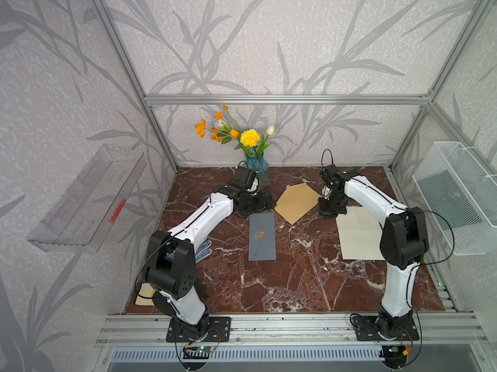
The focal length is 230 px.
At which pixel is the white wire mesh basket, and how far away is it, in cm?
(482, 222), 60.7 cm
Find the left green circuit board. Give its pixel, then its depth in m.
(199, 352), 0.725 m
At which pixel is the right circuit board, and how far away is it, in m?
(394, 357), 0.702 m
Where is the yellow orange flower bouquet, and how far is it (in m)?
(222, 129), 1.029 m
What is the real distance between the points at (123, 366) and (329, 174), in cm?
88.4
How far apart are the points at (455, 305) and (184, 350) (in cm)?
94.8
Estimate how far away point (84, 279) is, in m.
0.694
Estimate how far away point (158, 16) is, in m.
0.754
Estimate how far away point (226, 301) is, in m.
0.810
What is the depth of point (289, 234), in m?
0.975
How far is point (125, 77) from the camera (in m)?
0.865
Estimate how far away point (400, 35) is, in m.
0.808
